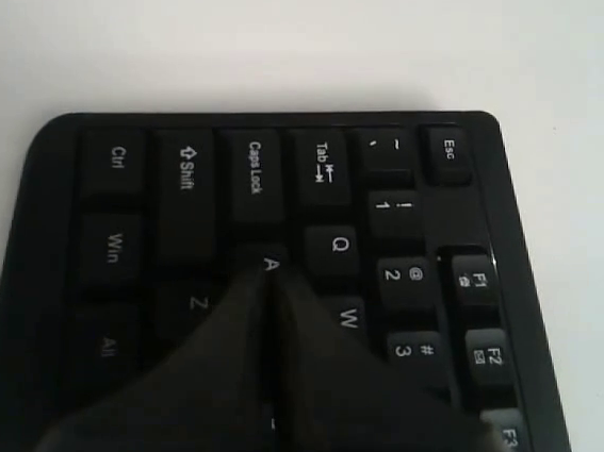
Operator: Relative to the hand, does the keyboard located at [141, 211] fall on the left or right?
Robot: Left.
Operator: Tell me the along-axis distance from the gripper's tips to the keyboard located at [141, 211].
Robot: 2.7 cm.
Operator: Estimate the vertical offset, in the end effector's frame, from the end-effector axis to the keyboard located at [141, 211].
Robot: Up: 1.8 cm.
